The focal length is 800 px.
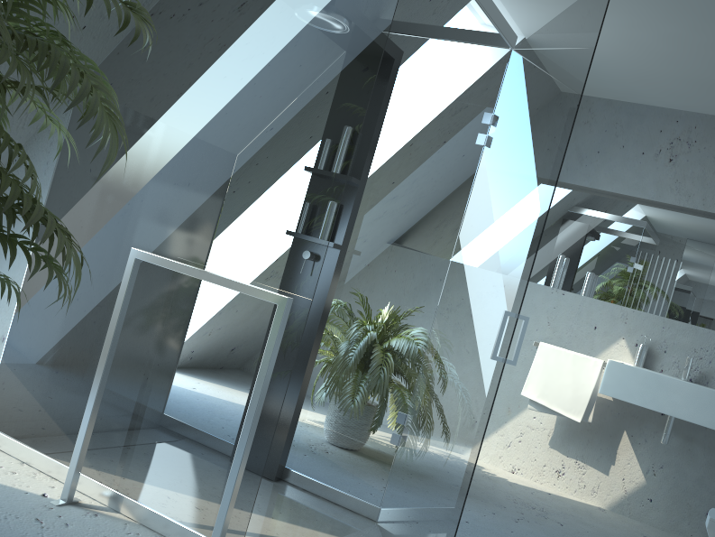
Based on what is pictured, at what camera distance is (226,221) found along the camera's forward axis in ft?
8.63

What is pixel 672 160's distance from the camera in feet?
16.1

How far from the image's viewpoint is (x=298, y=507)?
10.7 feet

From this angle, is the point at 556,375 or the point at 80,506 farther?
the point at 556,375

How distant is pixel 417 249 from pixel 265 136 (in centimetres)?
104

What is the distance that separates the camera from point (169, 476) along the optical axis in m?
2.60

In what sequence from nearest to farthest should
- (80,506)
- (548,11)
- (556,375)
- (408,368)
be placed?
(80,506) < (408,368) < (548,11) < (556,375)

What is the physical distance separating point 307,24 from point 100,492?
66.8 inches

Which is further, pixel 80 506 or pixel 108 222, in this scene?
pixel 108 222

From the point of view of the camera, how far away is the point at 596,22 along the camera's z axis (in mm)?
2384

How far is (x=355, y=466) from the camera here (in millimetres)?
3409

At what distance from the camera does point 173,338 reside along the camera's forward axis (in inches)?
105

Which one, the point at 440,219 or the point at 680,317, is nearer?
the point at 440,219

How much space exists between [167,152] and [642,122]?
11.1 ft

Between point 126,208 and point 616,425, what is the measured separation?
3360mm

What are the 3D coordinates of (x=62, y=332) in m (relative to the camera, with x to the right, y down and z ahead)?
(-1.05, 0.23, 2.90)

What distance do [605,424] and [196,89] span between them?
337cm

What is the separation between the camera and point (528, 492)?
470cm

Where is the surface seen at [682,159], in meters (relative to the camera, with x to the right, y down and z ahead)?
(2.01, -0.67, 4.89)

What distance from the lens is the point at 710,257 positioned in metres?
4.85

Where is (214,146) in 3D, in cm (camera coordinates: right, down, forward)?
(-48, -41, 269)

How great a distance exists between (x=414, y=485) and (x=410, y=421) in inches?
14.5

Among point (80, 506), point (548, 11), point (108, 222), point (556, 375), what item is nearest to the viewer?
point (80, 506)
